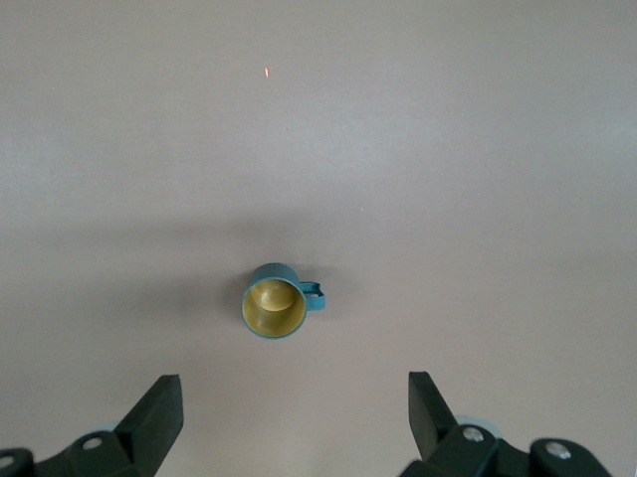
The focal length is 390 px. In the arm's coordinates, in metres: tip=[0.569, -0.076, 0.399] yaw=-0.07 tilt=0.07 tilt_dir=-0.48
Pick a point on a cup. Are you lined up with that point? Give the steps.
Cup: pixel (277, 302)
Spot straight below the gripper: (293, 242)
Gap right in the picture ≈ -0.025 m
Gap up in the picture ≈ -0.089 m
Picture right, in the arm's axes = (cos(yaw), sin(yaw)) = (cos(-0.07), sin(-0.07)) = (0.998, -0.070)
Picture up, in the arm's axes = (-sin(yaw), cos(yaw)) = (0.070, 0.998)
Move = gap right × picture right + gap up × picture up = -0.025 × (0.998, -0.070) + (-0.089) × (0.070, 0.998) = (-0.031, -0.087) m
New position = tip + move = (0.569, -0.076) + (-0.031, -0.087) = (0.538, -0.163) m
Length of the move = √((-0.031)² + (-0.087)²) = 0.092 m
Lined up (within 0.02 m)? 0.092 ≥ 0.02, so no
